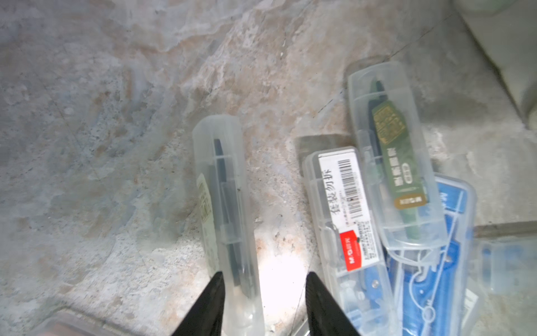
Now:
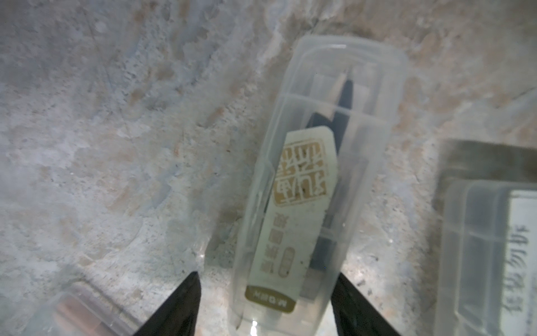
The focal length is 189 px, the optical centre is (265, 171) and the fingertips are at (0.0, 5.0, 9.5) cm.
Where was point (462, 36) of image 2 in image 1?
[286, 87]
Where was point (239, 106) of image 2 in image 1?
[175, 143]
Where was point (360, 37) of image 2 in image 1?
[236, 94]
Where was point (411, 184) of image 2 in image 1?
[286, 166]
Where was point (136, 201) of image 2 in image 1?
[109, 224]
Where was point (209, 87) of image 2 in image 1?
[152, 135]
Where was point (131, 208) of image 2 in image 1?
[104, 231]
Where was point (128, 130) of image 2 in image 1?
[96, 174]
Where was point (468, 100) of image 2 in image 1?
[299, 116]
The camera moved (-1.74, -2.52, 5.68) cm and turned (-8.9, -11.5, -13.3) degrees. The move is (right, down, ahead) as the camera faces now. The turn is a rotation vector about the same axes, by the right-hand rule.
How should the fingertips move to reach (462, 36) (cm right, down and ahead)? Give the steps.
Same point in image 1: (286, 87)
Lens distortion: small
Without the rotation = (286, 87) rotated by (8.9, 11.5, 13.3) degrees = (355, 56)
Shift in x = 355 - 462 = -107 px
Pixels from centre = 355 - 265 = 90 px
Depth = (focal length * move right - pixels from centre * move ahead) / shift = (189 * (-1.74) - 90 * 5.68) / (-107) = (-328.86 - 511.2) / (-107) = -840.06 / (-107) = 7.9 cm
Right of the camera ≈ 8.4 cm
Down from the camera ≈ -5.3 cm
Offset = (right, down, depth) - fingertips = (8.4, -5.3, 7.9) - (0.0, 5.0, 9.5) = (8.4, -10.3, -1.6) cm
Would the fingertips close on that exact spot? no
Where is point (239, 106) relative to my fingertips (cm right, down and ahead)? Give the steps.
Same point in image 1: (175, 143)
Lens distortion: small
Without the rotation = (175, 143) rotated by (8.9, 11.5, 13.3) degrees = (227, 100)
Shift in x = 227 - 239 = -12 px
Pixels from centre = 227 - 265 = -38 px
Depth = (focal length * move right - pixels from centre * move ahead) / shift = (189 * (-1.74) - (-38) * 5.68) / (-12) = (-328.86 - (-215.84)) / (-12) = -113.02 / (-12) = 9.4 cm
Right of the camera ≈ -1.3 cm
Down from the camera ≈ -3.0 cm
Offset = (right, down, depth) - fingertips = (-1.3, -3.0, 9.4) - (0.0, 5.0, 9.5) = (-1.3, -8.0, -0.1) cm
Would the fingertips close on that exact spot? no
